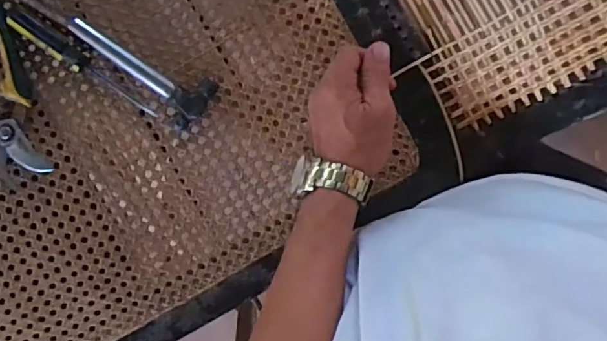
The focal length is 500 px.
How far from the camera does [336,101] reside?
42.6 cm

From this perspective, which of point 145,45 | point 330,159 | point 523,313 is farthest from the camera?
point 145,45

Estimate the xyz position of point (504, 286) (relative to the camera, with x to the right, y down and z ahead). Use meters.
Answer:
(0.109, 0.064, 0.294)

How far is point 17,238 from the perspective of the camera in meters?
0.474

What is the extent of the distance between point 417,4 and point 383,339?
0.332 metres

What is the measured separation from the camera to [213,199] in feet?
1.627

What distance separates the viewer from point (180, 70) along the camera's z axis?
0.479 meters

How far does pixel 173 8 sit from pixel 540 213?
0.367 m

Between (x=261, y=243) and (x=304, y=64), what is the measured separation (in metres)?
0.184

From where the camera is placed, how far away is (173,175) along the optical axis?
1.610 ft

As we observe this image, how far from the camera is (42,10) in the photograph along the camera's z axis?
1.470 feet

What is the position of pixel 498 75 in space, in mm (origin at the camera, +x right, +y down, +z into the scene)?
(186, -93, 506)

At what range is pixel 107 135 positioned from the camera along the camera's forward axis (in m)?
0.478

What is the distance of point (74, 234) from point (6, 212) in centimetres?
7.2

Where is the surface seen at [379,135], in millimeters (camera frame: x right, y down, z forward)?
(62, -30, 426)

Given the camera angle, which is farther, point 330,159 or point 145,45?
point 145,45

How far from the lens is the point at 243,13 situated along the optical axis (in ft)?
1.607

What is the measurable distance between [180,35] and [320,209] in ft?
0.741

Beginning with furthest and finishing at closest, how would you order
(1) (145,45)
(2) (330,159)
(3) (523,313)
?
(1) (145,45), (2) (330,159), (3) (523,313)

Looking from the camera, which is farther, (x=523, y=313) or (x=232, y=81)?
(x=232, y=81)

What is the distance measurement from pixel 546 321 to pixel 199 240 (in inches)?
12.65

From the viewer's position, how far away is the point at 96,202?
0.485 meters
